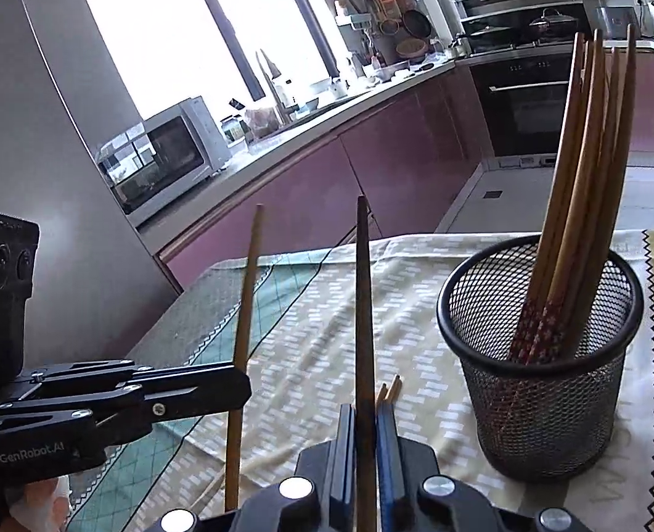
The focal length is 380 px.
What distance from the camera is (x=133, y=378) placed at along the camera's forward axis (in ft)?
0.526

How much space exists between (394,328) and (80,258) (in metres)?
0.556

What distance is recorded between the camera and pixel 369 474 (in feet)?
0.338

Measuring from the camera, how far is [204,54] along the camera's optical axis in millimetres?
1586

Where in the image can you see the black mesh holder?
(537, 363)

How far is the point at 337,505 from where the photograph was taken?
71mm

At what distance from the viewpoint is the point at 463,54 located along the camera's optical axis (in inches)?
84.32

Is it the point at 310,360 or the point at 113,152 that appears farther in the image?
the point at 113,152

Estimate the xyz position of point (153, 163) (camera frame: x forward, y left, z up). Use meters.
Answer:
(0.953, 0.483, 0.298)

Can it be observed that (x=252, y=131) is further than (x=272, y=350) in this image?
Yes

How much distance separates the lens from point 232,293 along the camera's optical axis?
19.99 inches

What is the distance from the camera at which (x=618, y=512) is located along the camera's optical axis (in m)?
0.111

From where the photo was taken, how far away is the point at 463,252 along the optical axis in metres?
0.343

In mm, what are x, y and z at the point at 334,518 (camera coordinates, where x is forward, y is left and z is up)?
(67, -1, -53)

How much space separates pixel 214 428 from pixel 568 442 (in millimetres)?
272

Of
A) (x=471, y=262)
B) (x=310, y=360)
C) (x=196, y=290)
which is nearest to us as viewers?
(x=471, y=262)

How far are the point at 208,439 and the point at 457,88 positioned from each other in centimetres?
239.0

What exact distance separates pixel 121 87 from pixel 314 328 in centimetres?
135.7
